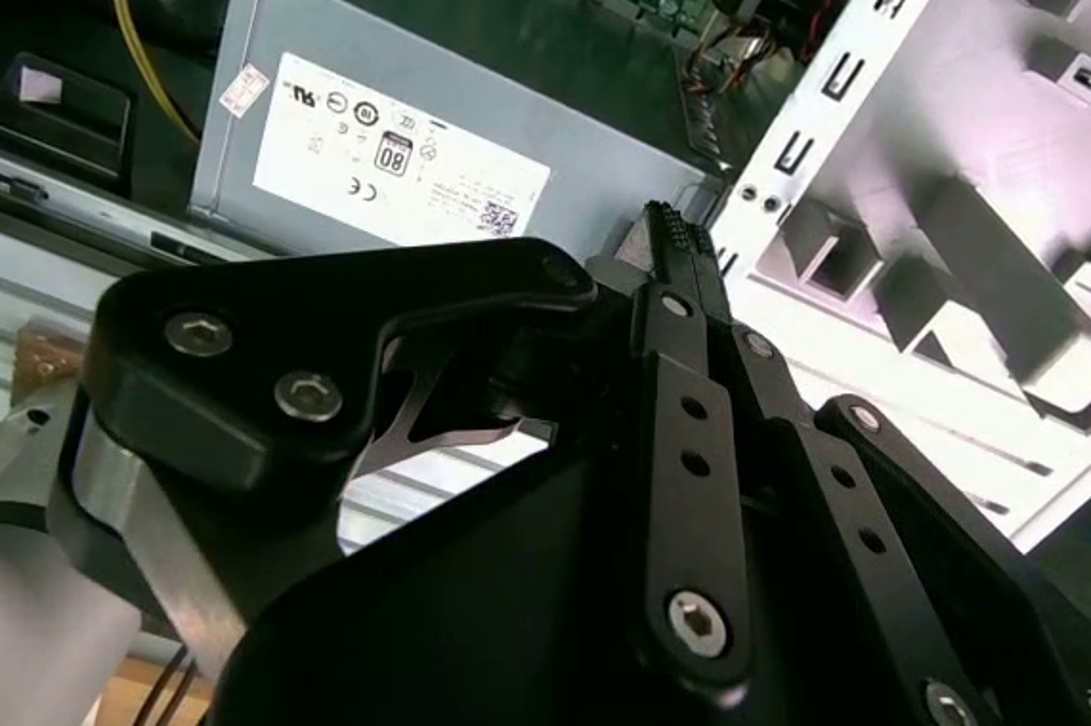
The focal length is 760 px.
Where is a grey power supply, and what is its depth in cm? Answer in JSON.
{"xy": [413, 92], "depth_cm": 20.4}
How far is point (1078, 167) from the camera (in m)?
0.366
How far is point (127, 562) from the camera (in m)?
0.079
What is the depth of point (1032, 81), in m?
0.346
